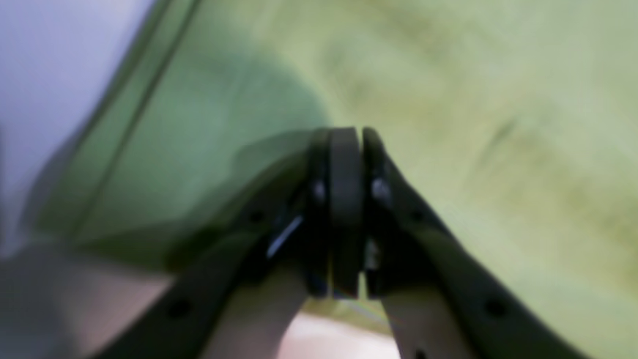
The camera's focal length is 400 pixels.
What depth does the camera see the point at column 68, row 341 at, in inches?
4.8in

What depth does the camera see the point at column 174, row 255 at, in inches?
5.0in

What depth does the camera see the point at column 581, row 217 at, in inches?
7.3in

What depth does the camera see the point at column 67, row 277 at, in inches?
4.7in

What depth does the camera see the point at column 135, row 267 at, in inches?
4.9in

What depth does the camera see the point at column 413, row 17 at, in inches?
5.9in

